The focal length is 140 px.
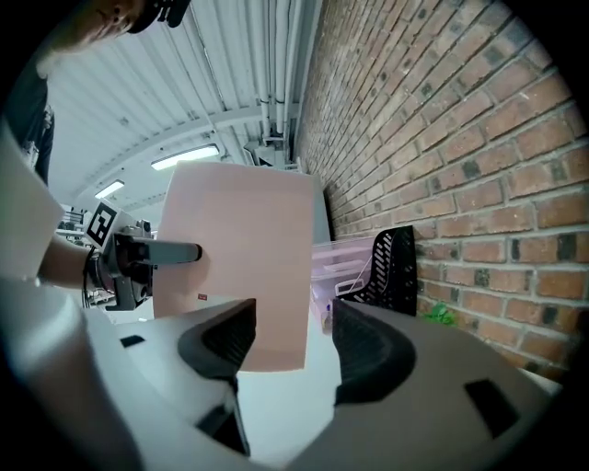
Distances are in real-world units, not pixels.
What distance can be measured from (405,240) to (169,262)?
53.4 cm

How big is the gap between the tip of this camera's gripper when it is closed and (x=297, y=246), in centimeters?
9.2

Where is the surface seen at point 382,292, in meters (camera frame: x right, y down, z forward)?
(0.244, 0.163, 0.329)

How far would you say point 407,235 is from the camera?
0.35m

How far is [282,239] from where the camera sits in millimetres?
188

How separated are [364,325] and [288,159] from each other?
2.57 metres

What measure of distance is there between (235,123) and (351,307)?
219.1 centimetres

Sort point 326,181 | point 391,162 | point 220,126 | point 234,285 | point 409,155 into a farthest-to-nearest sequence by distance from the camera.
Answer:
point 220,126
point 326,181
point 391,162
point 409,155
point 234,285

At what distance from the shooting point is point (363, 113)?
0.44 metres

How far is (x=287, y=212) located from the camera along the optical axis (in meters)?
0.19

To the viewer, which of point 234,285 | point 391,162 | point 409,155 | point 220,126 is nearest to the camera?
point 234,285

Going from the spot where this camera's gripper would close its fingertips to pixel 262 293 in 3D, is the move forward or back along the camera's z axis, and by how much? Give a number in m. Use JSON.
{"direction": "forward", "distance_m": 0.069}

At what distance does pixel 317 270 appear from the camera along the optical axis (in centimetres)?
49.5

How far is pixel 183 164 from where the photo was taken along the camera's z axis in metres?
0.17

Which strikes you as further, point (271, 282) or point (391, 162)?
point (391, 162)

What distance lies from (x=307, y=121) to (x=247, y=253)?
1504mm

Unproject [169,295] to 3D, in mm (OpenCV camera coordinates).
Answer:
(-178, 89, 150)

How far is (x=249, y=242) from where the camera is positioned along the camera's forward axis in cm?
18.0

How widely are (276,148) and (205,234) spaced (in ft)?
7.44

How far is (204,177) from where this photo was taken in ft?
0.57

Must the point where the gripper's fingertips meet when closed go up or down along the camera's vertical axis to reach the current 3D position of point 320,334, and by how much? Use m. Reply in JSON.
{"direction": "down", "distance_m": 0.274}

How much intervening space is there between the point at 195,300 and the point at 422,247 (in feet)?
1.78

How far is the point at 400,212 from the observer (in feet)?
1.30

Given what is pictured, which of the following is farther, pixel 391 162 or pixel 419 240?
pixel 391 162

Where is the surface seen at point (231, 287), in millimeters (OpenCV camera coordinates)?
(-83, 72, 170)

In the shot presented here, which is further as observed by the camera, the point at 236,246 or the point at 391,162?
the point at 391,162

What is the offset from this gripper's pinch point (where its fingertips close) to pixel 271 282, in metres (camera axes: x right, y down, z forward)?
(-0.022, 0.012, 0.072)
